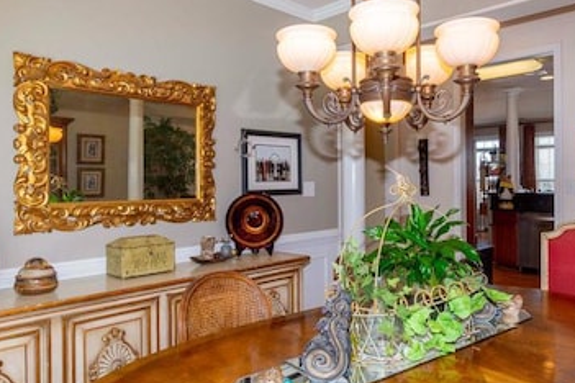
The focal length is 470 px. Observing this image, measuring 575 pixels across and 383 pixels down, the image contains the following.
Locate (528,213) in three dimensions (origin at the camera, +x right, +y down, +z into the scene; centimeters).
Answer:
(330, 30, 610)

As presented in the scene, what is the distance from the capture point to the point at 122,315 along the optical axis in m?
2.25

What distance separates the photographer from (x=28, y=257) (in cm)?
236

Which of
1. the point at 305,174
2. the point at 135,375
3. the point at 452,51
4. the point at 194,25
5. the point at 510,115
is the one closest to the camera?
the point at 135,375

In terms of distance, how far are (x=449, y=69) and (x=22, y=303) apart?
2.09m

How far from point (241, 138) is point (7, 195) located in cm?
142

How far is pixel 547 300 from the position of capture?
80.0 inches

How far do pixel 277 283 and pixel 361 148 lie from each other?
4.57 ft

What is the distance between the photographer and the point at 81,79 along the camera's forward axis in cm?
251

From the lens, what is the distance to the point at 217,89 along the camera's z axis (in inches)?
123

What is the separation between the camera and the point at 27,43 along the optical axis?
237 cm

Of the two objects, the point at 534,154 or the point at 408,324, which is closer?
the point at 408,324

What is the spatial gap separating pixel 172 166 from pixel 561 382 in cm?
232

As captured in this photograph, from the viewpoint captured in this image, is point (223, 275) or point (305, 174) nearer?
point (223, 275)

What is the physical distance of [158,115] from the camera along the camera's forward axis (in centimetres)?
283

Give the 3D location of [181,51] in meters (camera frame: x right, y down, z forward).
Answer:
(-0.65, -0.87, 2.95)

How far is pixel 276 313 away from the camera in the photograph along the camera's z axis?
6.92ft

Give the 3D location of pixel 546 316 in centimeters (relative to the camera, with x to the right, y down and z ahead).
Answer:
(105, 51, 180)

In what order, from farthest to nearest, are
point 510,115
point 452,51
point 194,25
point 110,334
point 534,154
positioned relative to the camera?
point 534,154 > point 510,115 > point 194,25 > point 110,334 > point 452,51

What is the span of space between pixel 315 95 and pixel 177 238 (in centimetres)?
169

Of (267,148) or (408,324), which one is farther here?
(267,148)

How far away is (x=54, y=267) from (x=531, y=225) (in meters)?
5.76

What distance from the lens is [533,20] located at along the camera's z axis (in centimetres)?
389
